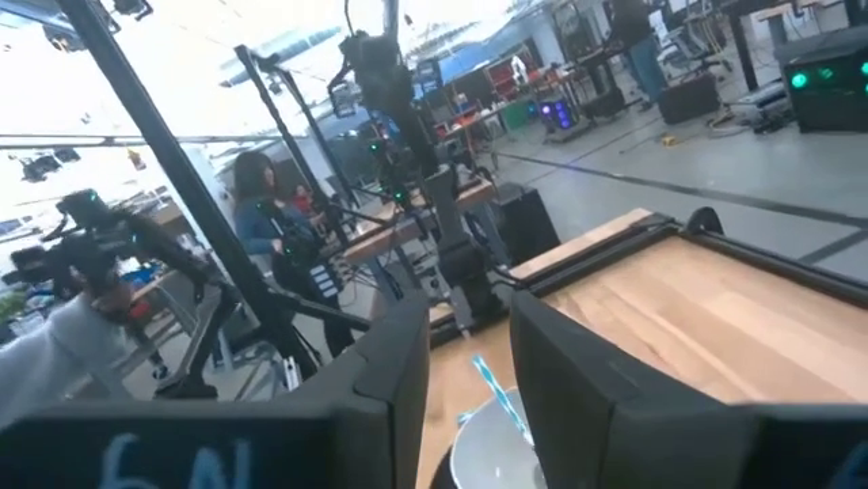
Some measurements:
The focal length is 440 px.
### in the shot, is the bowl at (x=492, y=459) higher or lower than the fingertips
Lower.

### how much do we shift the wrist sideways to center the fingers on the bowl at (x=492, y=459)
Right by 5.0 centimetres.

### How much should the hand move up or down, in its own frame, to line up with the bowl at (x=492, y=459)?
Down by 30.9 centimetres.

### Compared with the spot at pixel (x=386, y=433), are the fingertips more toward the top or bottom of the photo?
Top.

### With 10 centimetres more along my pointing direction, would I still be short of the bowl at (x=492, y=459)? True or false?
True.

